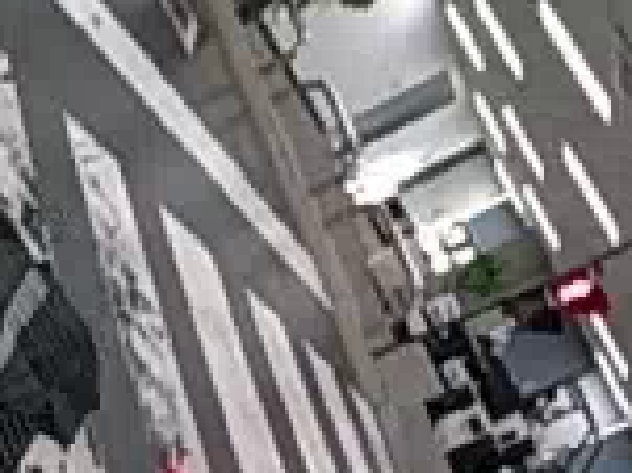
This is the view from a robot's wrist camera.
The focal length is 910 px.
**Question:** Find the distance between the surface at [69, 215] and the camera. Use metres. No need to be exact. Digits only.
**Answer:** 2.97

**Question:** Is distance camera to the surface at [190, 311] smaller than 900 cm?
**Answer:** Yes.

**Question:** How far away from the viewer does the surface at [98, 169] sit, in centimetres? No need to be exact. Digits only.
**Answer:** 350

